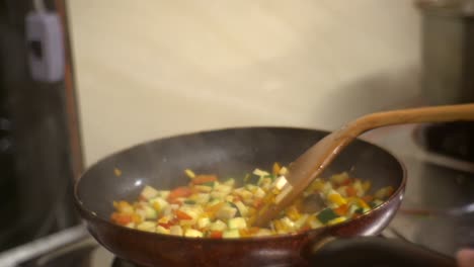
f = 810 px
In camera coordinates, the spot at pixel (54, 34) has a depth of 886 millimeters.
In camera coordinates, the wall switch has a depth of 888 millimeters.
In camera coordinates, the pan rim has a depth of 647 millimeters.
